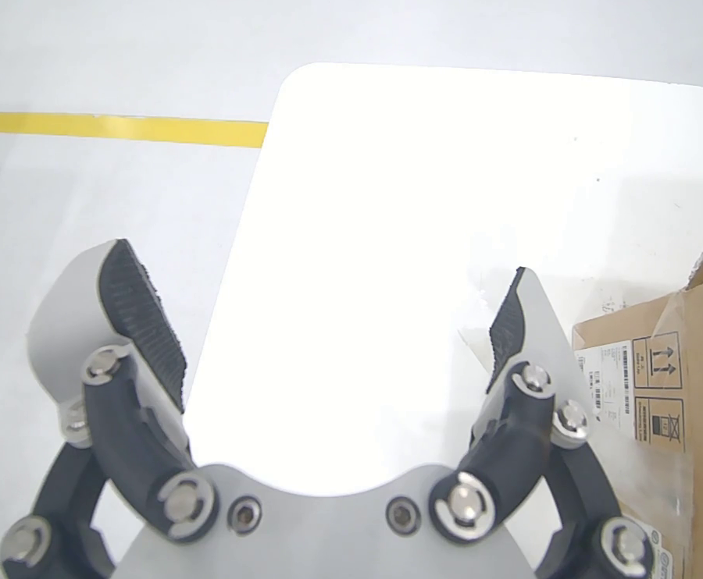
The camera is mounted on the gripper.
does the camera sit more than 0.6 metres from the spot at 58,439 yes
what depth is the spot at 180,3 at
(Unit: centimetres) 135.1 centimetres
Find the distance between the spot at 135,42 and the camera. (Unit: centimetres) 132.7 centimetres
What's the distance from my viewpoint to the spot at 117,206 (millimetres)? 1165 millimetres
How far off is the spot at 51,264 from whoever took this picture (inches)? 45.0 inches
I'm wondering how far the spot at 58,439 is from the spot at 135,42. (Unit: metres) 1.455 metres
